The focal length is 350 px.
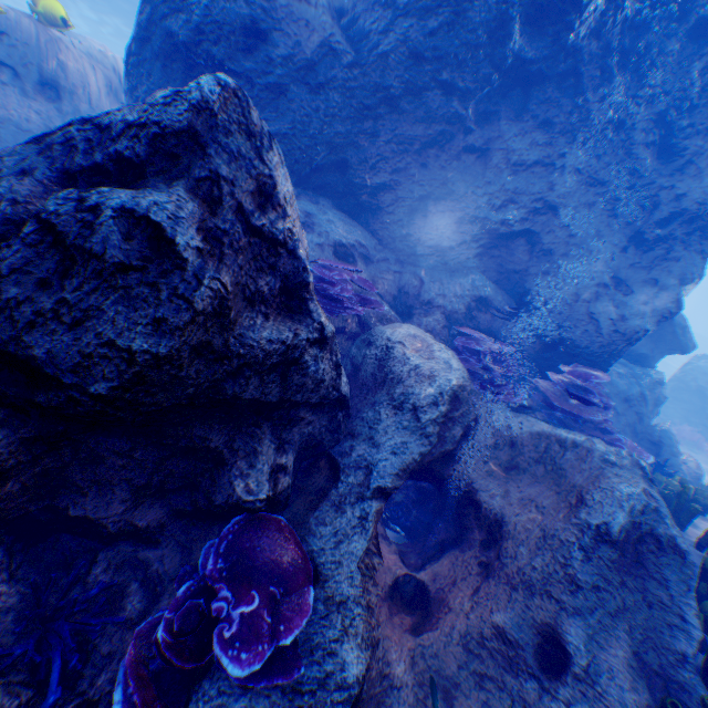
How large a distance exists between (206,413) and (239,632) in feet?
4.65

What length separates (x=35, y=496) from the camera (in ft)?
7.86

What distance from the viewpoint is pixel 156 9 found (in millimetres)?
5691

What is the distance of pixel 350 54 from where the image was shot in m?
5.95

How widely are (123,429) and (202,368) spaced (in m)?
0.80

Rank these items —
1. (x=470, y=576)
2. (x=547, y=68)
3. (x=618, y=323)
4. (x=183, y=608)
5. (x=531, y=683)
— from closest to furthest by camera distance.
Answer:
(x=183, y=608) < (x=531, y=683) < (x=470, y=576) < (x=547, y=68) < (x=618, y=323)

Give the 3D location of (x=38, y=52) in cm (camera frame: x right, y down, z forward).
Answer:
(-651, -621, 730)

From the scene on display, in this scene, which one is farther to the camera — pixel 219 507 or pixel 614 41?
pixel 614 41

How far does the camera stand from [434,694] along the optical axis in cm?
305

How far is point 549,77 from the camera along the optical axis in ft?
20.8

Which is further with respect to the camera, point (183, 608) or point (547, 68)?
point (547, 68)

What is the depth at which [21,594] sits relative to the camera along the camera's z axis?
2520 mm

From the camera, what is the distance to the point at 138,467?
107 inches

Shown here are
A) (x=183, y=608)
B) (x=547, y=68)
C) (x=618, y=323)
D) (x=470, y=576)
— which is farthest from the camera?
(x=618, y=323)

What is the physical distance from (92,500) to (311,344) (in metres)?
2.03

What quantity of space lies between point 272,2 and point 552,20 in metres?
4.56

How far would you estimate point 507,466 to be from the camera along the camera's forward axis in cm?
491

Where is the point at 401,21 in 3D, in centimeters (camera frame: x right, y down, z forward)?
(77, -546, 581)

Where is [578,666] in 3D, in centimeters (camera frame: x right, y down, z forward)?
(200, 279, 316)

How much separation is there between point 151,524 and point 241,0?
732cm

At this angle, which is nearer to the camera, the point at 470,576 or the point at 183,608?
the point at 183,608

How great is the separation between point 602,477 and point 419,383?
2.34 meters

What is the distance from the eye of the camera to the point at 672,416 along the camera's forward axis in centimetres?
1623
